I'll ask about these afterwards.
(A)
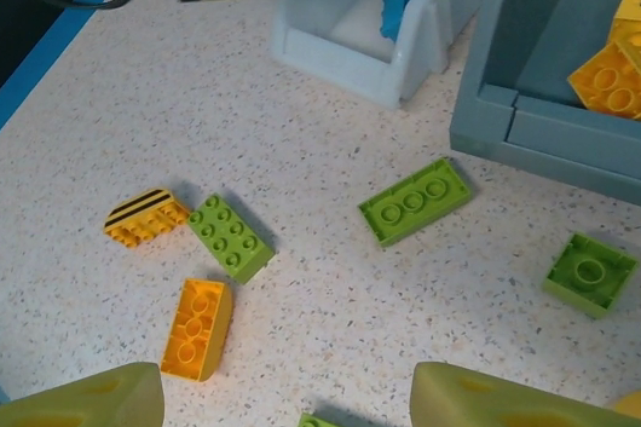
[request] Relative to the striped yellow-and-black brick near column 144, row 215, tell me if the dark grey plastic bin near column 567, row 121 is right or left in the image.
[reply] right
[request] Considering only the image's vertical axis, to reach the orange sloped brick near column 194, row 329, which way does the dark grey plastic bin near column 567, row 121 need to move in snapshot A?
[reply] down
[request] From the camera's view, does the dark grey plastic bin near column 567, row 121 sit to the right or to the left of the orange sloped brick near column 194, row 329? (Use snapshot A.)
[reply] right
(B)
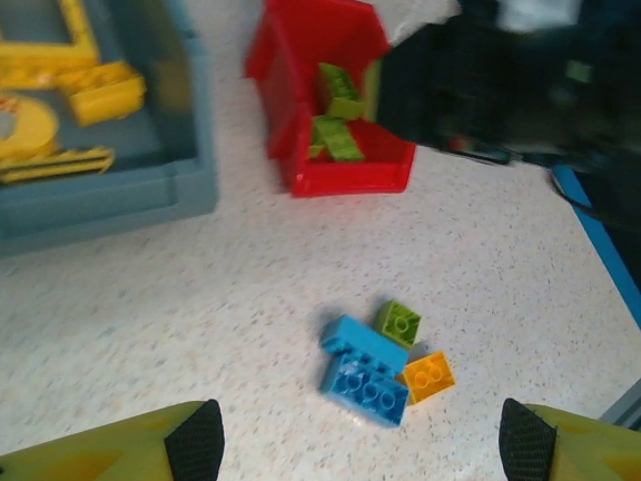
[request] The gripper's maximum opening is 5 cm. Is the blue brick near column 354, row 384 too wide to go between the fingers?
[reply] no
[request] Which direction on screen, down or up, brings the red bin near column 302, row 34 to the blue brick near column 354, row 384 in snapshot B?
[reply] down
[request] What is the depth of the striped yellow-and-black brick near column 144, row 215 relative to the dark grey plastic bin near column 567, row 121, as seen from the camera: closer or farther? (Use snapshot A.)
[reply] farther
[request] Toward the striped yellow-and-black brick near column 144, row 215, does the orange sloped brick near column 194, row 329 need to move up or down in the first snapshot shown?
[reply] up
